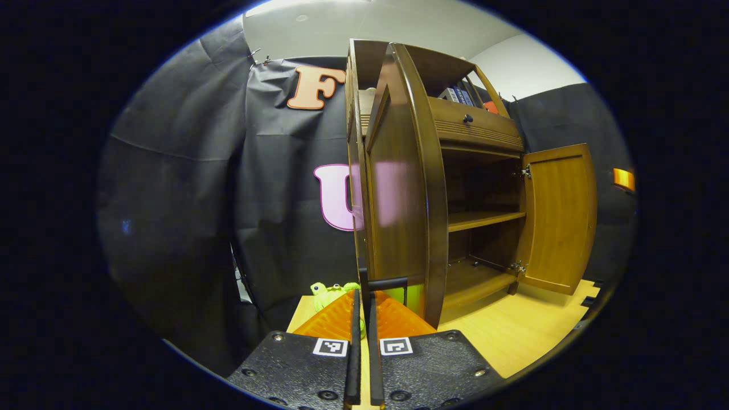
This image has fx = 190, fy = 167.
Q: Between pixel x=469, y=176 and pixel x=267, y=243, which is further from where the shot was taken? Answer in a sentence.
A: The farther one is pixel x=469, y=176.
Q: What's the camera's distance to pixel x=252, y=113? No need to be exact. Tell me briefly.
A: Depth: 52 centimeters.
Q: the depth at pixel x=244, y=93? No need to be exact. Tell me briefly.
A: 46 centimeters, roughly.
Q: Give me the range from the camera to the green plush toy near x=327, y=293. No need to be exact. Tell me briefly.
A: Depth: 44 centimeters.
